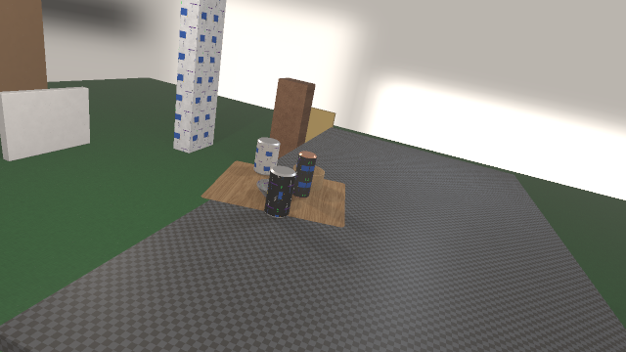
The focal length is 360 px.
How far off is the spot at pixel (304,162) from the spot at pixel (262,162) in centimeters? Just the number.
19.9
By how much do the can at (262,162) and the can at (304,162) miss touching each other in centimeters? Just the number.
12.9
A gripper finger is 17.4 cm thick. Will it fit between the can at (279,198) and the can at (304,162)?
No
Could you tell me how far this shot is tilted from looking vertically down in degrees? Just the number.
70
